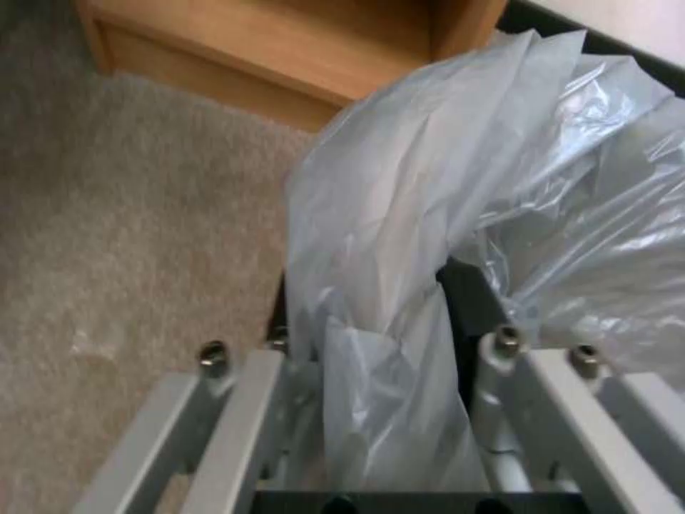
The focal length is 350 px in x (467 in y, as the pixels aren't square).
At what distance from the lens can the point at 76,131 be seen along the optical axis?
1.209 feet

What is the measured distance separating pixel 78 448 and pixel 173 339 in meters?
0.092

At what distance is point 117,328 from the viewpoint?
31.1cm

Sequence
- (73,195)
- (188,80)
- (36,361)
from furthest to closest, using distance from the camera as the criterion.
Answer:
(188,80) → (73,195) → (36,361)

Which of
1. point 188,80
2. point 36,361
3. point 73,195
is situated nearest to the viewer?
point 36,361

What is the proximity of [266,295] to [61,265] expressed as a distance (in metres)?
0.188

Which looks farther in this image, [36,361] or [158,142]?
[158,142]

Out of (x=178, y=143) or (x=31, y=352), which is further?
(x=178, y=143)

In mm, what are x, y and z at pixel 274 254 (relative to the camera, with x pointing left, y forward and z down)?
(73, 377, -2)

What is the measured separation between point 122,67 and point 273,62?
181 millimetres

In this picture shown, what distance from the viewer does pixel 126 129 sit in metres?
0.384

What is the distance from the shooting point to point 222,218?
1.237ft

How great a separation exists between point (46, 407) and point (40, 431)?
0.014 metres

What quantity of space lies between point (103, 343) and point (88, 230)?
9.1 cm

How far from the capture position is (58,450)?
272 millimetres

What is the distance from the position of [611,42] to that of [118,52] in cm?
77.9

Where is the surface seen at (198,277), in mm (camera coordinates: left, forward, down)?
(143, 346, 15)

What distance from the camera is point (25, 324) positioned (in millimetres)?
294

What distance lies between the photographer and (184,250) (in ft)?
1.159

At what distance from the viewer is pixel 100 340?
0.999 feet

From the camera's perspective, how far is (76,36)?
408 mm

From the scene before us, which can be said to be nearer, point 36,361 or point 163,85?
point 36,361

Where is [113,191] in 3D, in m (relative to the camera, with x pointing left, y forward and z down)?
(0.236, 0.356, -0.050)
